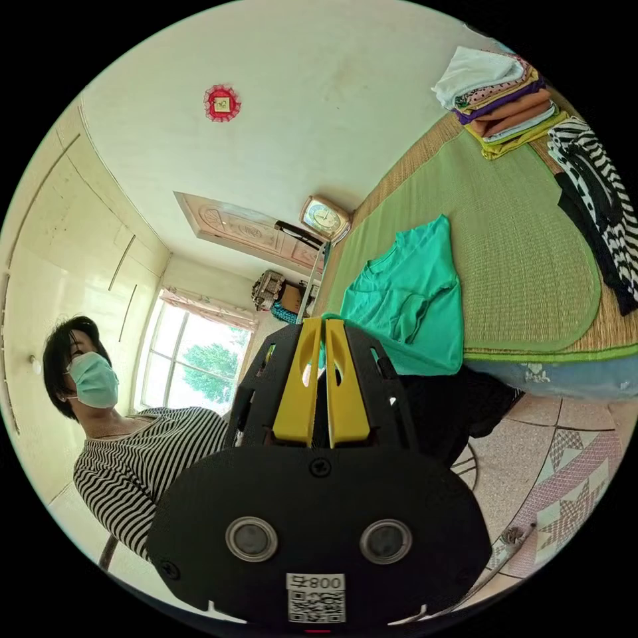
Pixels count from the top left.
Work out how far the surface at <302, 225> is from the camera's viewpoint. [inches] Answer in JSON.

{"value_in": 63.6}

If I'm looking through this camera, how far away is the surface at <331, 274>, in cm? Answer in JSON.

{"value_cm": 136.1}

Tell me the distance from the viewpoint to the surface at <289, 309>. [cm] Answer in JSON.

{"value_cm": 300.7}

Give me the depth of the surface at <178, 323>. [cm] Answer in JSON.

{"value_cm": 322.6}

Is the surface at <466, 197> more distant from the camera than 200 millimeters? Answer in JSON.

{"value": true}

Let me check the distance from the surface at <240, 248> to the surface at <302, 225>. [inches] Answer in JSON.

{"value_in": 51.7}

